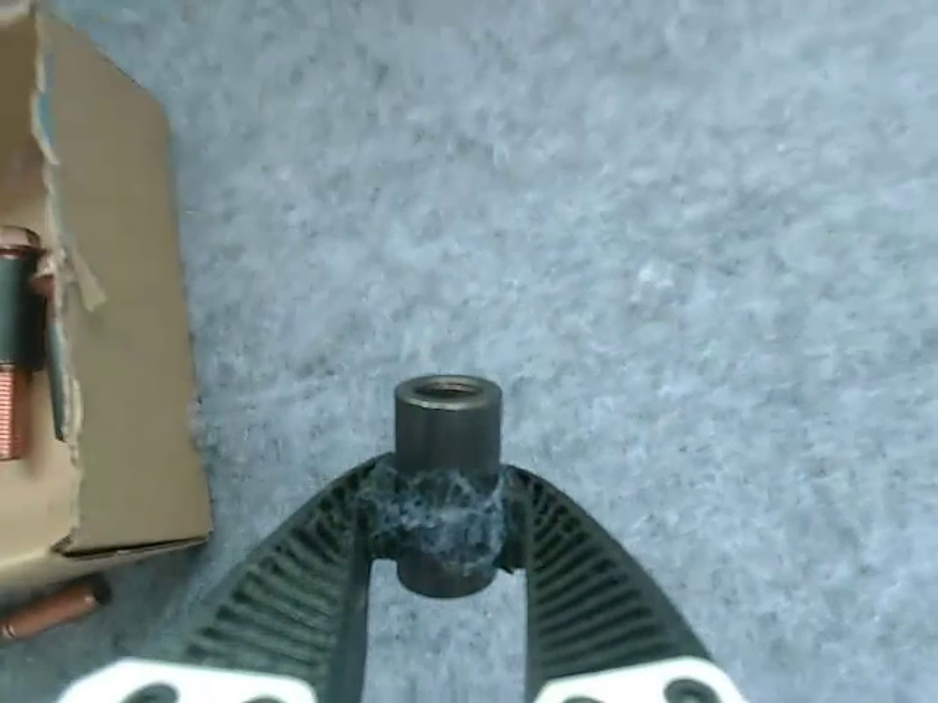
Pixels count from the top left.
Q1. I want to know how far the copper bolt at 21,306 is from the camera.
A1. 21.2 cm.

